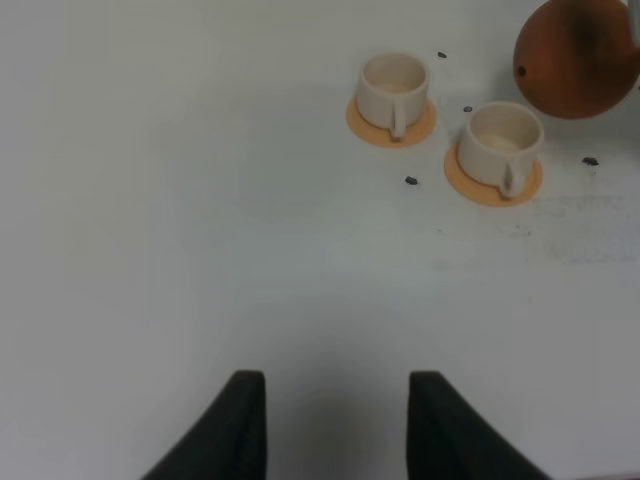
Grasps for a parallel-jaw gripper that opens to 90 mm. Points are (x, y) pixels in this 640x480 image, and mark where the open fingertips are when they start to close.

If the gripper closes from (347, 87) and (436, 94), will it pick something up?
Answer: Yes

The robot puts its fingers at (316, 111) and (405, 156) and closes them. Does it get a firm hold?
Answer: No

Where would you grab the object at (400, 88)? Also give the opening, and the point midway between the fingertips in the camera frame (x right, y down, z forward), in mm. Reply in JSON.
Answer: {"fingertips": [[344, 90], [439, 97]], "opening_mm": 81, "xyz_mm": [63, -122, 523]}

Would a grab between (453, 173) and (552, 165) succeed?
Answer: Yes

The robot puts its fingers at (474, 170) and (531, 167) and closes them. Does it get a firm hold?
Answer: No

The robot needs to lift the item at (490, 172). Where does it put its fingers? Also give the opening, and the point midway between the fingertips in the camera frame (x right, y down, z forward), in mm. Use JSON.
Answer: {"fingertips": [[447, 141], [549, 166]], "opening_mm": 81, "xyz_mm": [143, -66, 490]}

